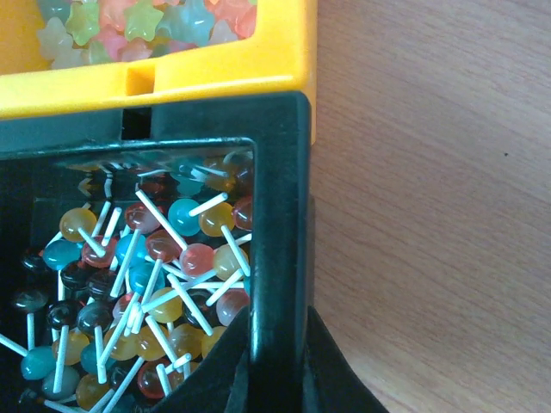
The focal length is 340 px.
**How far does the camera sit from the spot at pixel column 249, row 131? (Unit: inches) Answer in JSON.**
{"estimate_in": 2.7}

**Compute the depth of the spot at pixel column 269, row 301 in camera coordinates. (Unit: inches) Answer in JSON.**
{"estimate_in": 2.6}

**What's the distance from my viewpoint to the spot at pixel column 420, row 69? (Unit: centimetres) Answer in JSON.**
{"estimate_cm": 13.1}

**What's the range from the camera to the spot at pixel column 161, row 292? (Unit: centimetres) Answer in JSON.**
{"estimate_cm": 13.0}

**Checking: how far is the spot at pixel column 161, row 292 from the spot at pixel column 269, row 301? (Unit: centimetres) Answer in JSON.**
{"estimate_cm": 7.9}

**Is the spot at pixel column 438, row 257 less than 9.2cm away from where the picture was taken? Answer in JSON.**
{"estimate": false}

